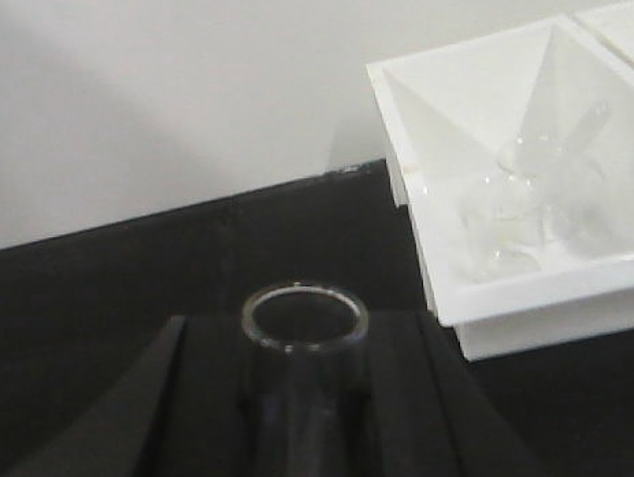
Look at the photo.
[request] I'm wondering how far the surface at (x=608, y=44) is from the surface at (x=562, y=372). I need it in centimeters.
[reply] Best guess: 25.4 cm.
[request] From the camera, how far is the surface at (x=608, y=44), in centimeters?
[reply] It's 50.0 cm away.
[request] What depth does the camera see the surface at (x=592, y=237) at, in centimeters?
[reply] The camera is 42.4 cm from the surface at (x=592, y=237).
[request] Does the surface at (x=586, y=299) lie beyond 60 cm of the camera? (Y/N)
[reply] N.
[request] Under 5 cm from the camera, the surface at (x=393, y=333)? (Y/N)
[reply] N.
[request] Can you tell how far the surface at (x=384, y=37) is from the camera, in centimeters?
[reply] Approximately 57.0 cm.
